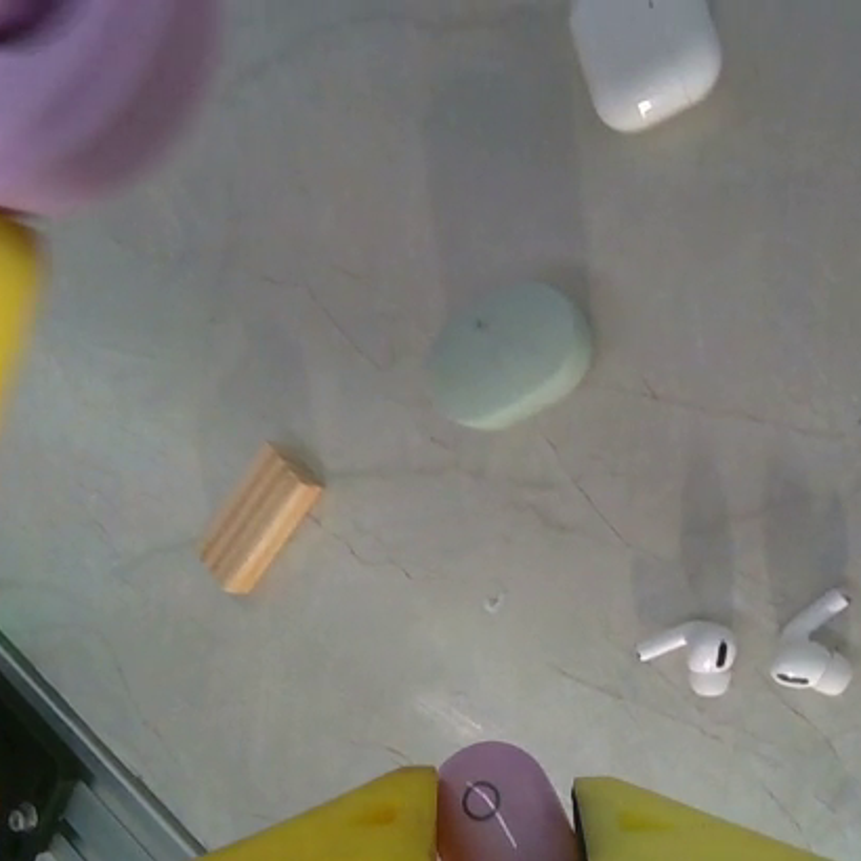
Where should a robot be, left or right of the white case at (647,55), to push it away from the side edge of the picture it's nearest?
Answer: Right.
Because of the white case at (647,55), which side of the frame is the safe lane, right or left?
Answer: Left.
